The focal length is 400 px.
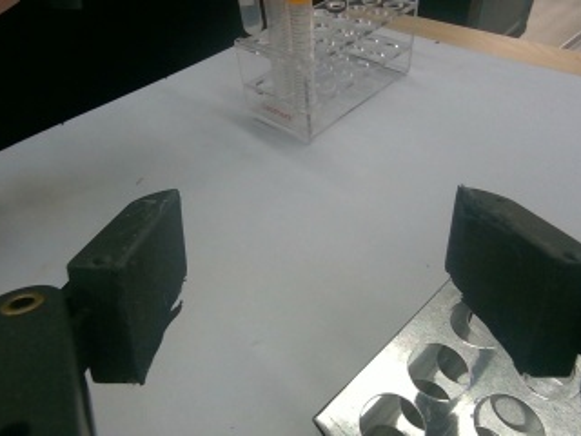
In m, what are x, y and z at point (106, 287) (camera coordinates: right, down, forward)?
(-0.032, 0.012, 0.069)

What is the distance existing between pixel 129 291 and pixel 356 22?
1.095 feet

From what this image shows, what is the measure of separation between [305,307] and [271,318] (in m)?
0.02

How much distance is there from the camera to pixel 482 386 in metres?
0.12

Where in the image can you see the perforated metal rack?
(411,396)

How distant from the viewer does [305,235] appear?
0.27m

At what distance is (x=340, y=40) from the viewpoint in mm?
317

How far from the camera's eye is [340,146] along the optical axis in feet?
1.09

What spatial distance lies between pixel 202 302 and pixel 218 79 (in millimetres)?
290

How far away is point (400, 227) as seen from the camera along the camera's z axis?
10.41 inches

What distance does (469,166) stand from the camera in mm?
301

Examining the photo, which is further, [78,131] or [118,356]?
[78,131]

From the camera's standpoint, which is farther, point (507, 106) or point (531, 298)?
point (507, 106)

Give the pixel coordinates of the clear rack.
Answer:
(322, 69)

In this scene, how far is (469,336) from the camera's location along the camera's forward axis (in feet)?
0.43

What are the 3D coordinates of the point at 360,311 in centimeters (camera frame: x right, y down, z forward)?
(4.0, 5.3, 22.5)

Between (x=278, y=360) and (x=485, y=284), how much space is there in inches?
5.65

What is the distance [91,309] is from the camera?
70 mm

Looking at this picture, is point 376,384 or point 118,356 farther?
point 376,384
